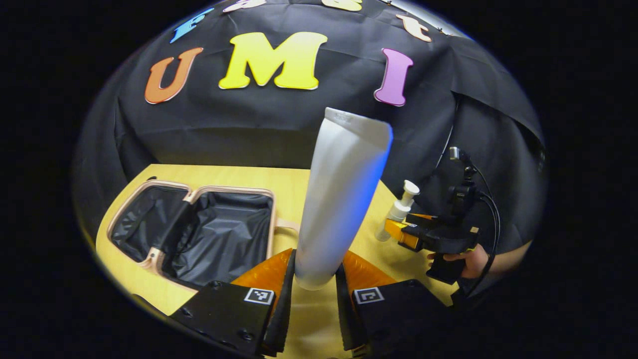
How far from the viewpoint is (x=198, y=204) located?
0.300m

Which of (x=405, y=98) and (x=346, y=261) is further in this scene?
(x=405, y=98)

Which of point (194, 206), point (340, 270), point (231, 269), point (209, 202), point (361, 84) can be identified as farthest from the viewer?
point (361, 84)

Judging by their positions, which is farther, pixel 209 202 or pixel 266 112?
pixel 266 112

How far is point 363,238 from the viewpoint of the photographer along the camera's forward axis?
357mm

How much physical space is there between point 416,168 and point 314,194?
782 millimetres

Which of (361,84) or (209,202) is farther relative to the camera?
(361,84)

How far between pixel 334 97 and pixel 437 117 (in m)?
0.509

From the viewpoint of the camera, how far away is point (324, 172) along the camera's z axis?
0.238ft

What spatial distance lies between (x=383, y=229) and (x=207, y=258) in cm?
40.1

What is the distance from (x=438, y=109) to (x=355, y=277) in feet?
2.662

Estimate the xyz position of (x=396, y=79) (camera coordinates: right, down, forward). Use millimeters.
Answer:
(296, -438, 422)

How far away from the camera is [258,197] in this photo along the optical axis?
365 millimetres

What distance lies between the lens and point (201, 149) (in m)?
0.476

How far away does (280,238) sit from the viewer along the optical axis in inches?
13.08

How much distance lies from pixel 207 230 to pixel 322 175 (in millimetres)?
347

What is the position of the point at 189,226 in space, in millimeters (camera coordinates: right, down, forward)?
(-284, 114, 249)

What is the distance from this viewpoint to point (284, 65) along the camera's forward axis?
0.366m

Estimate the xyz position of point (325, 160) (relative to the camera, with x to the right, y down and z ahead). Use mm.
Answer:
(3, -11, 71)

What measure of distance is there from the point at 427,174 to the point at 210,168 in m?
1.024

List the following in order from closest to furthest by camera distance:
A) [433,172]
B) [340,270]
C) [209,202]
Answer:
[340,270] → [209,202] → [433,172]

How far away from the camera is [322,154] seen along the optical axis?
74 millimetres

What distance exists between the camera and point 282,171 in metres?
0.583
